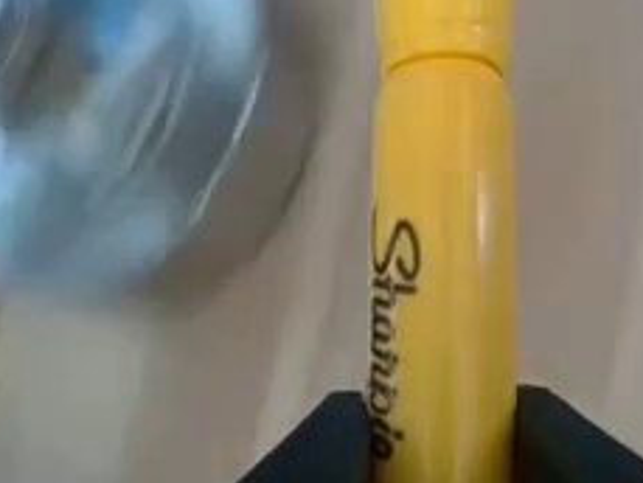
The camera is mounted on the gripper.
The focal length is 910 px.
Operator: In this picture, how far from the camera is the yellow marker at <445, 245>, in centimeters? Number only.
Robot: 9.5
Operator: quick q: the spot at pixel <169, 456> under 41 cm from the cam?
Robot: yes
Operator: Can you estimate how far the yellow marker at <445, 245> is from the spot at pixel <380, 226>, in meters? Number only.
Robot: 0.009
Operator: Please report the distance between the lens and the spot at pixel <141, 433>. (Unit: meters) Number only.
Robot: 0.278
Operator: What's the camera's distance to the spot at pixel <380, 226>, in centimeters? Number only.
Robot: 10.0
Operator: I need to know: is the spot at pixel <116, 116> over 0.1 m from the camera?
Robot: yes
